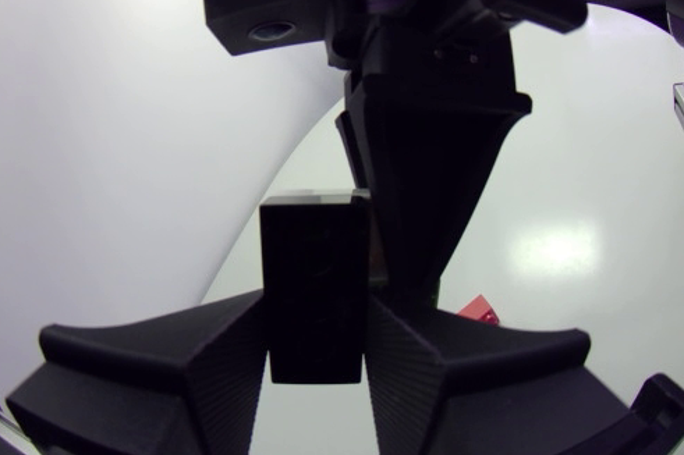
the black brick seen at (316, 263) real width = 2.9 centimeters
